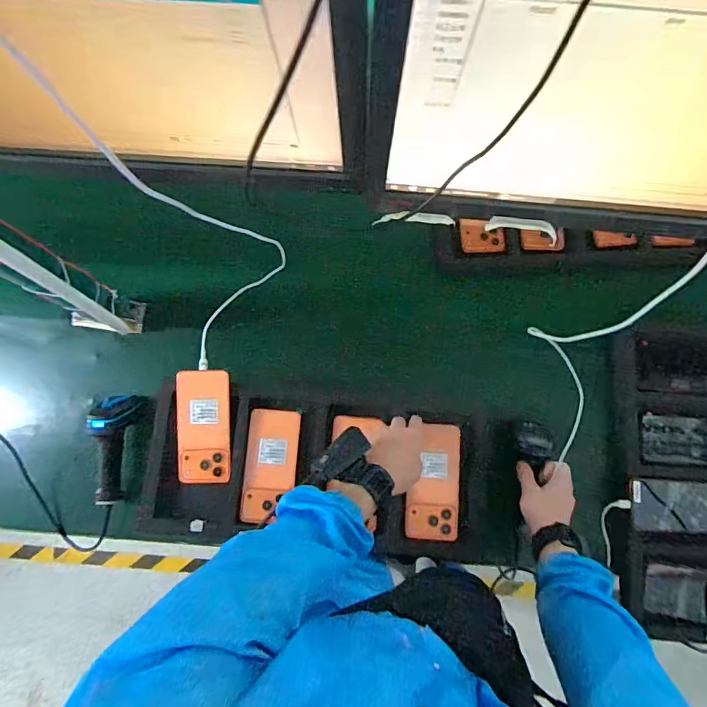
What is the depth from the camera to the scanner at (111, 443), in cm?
71.9
